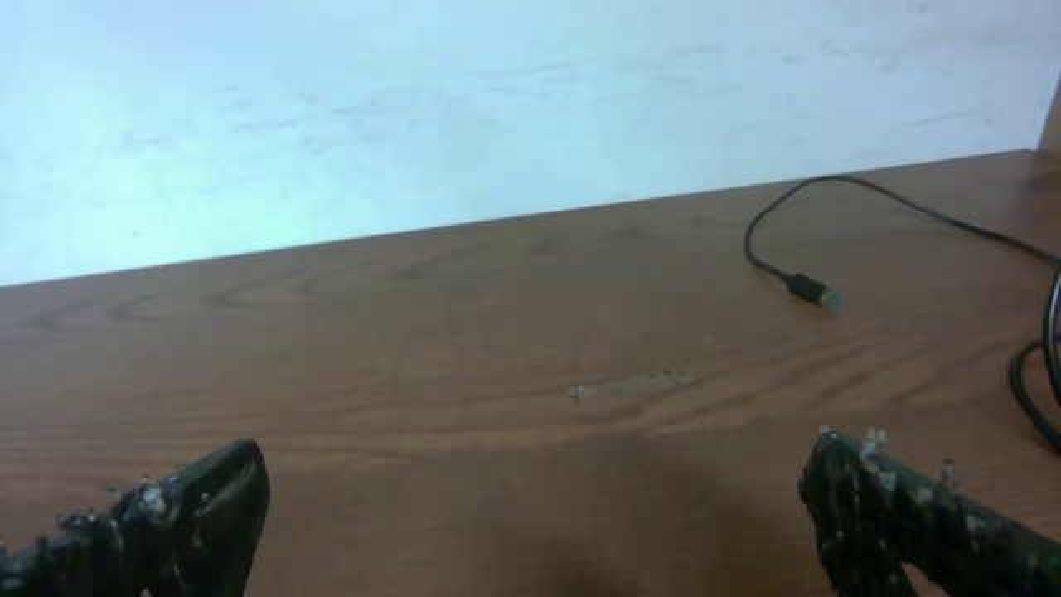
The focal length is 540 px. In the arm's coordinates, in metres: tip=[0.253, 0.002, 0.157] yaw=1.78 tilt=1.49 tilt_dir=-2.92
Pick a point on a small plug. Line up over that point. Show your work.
Small plug: at (808, 289)
Spot straight below the gripper: below the image
Offset right in the image ≈ 0.194 m
Offset up in the image ≈ 0.296 m
Image right, in the arm's axes = (cos(yaw), sin(yaw)) = (cos(1.78), sin(1.78)) = (-0.208, 0.978)
Image up, in the arm's axes = (-sin(yaw), cos(yaw)) = (-0.978, -0.208)
Move = offset right · image right + offset up · image up = 0.194 · (-0.208, 0.978) + 0.296 · (-0.978, -0.208) = (-0.330, 0.128) m
Target = tip + move = (0.253, 0.002) + (-0.330, 0.128) = (-0.077, 0.130) m
Length of the move = √((-0.330)² + 0.128²) = 0.354 m
Lined up already (within 0.02 m)? 0.354 ≥ 0.02, so no
